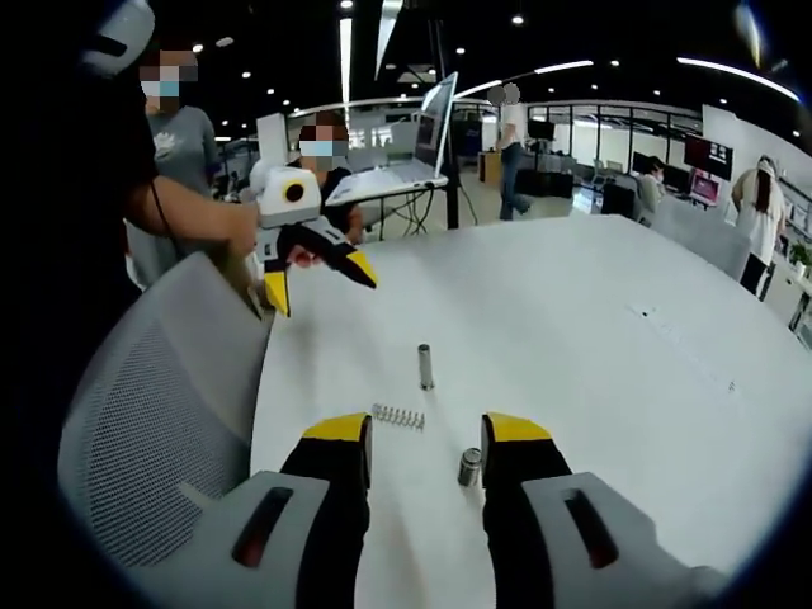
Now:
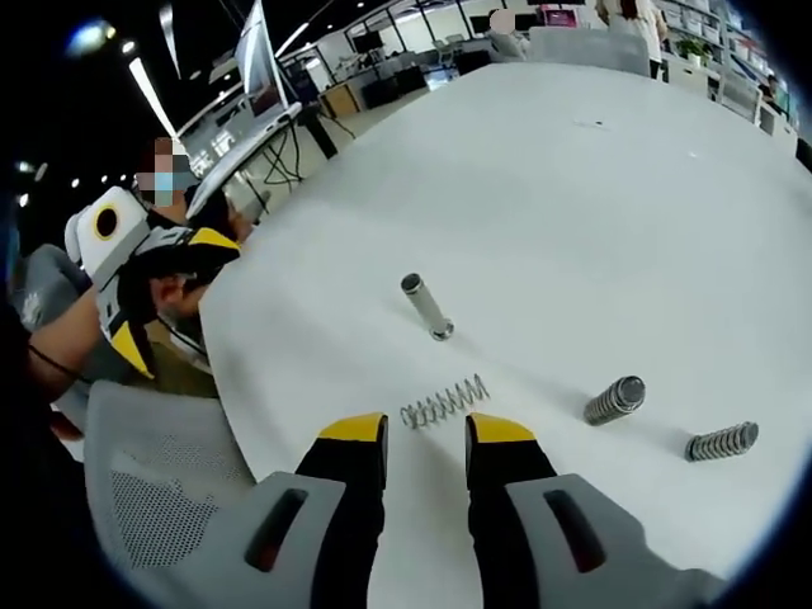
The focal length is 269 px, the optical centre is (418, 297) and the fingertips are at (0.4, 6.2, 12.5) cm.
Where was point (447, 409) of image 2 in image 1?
[398, 420]
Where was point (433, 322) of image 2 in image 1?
[423, 377]
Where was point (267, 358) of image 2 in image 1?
[329, 342]
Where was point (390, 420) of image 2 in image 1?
[373, 420]
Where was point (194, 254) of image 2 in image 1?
[343, 260]
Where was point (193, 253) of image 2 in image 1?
[343, 259]
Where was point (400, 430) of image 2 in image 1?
[378, 430]
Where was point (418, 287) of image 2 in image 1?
[426, 352]
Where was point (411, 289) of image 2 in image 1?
[422, 351]
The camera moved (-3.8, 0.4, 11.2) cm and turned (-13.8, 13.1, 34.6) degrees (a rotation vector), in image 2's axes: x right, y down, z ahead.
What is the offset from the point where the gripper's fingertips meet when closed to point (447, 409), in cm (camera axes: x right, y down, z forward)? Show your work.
Same point in image 1: (398, 420)
Lens distortion: too large to triangulate
Depth by eye ≈ 15.0 cm
Right of the camera ≈ 1.7 cm
Down from the camera ≈ 6.7 cm
From the fingertips = (right, down, depth) - fingertips = (1.7, 6.7, 15.0) - (0.4, 6.2, 12.5) = (1.3, 0.5, 2.5) cm
Between the fingers? no
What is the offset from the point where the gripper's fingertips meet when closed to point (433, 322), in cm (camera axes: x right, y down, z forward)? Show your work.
Same point in image 1: (423, 377)
Lens distortion: small
Corrected for the turn = (423, 377) rotated by (13.8, -13.1, -34.6) degrees = (390, 315)
Shift in x = 390 - 433 = -43 px
Pixels from centre = 390 - 418 = -28 px
Depth = (focal length · move right - pixels from centre · move ahead) / shift = (269 · (-3.8) - (-28) · 11.2) / (-43) = (-1022.2 - (-313.6)) / (-43) = -708.6 / (-43) = 16.5 cm
Right of the camera = (x - centre x) · depth / focal length = (433 - 418) · 16.5 / 269 = 0.9 cm
Down from the camera = (y - centre y) · depth / focal length = (322 - 297) · 16.5 / 269 = 1.5 cm
From the fingertips = (right, down, depth) - fingertips = (0.9, 1.5, 16.5) - (0.4, 6.2, 12.5) = (0.5, -4.7, 4.0) cm
Between the fingers? no
